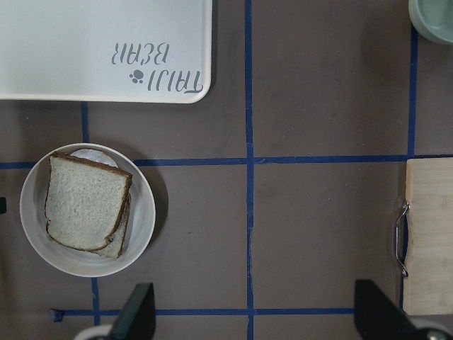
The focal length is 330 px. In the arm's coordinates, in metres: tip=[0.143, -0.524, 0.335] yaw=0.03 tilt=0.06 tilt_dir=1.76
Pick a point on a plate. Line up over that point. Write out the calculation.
Plate: at (76, 262)
Going straight down, the gripper lands at: (239, 197)
Gap right in the picture ≈ -0.251 m
Gap up in the picture ≈ -0.093 m
Picture right, in the arm's axes = (cos(yaw), sin(yaw)) = (cos(0.03), sin(0.03)) = (1.000, 0.030)
Picture up, in the arm's axes = (-sin(yaw), cos(yaw)) = (-0.030, 1.000)
Move = gap right × picture right + gap up × picture up = -0.251 × (1.000, 0.030) + (-0.093) × (-0.030, 1.000) = (-0.248, -0.101) m
Target = tip + move = (0.143, -0.524) + (-0.248, -0.101) = (-0.105, -0.625) m
Length of the move = √((-0.248)² + (-0.101)²) = 0.268 m
Lined up to begin with (within 0.02 m)? 0.268 ≥ 0.02, so no
